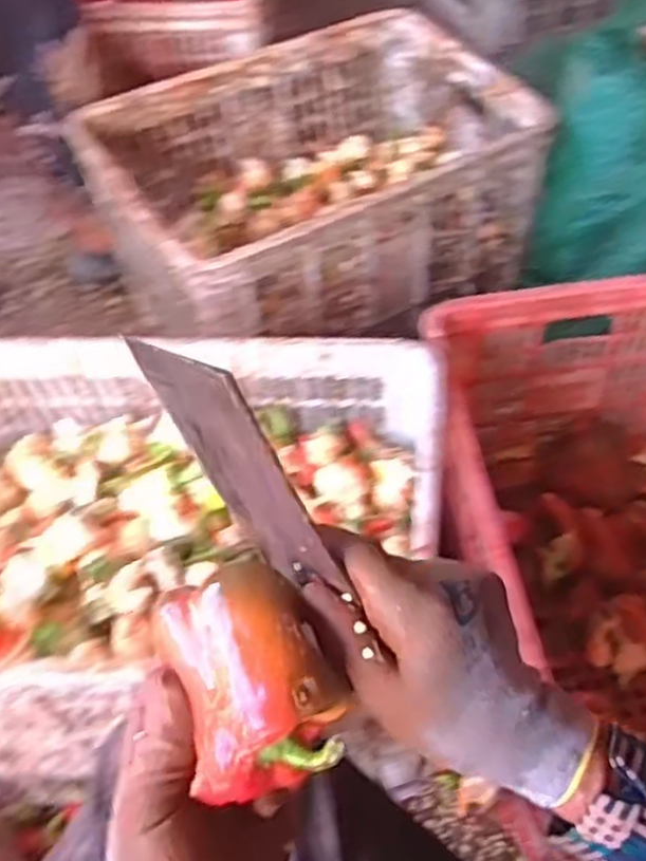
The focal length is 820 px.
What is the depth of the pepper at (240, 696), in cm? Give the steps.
Edges: (226, 563), (283, 791)
Real span ~ 10.2 cm
Span in the image = sqrt((283 - 226)**2 + (791 - 563)**2) = 235 px
Depth = focal length * real span / span in the image = 820 * 10.2 / 235 = 35.6 cm
